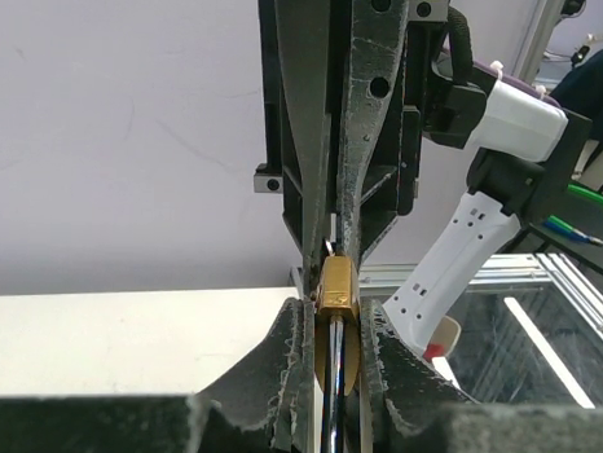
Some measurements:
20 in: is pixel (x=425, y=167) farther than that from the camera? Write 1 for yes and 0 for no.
1
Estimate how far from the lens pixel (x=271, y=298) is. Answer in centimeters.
80.6 cm.
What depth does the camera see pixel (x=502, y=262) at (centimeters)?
96.6 cm.
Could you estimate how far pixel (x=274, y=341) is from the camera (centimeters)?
10.6 cm.
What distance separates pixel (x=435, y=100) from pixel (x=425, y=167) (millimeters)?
512 mm.
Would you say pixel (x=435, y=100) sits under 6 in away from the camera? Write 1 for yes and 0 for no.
0
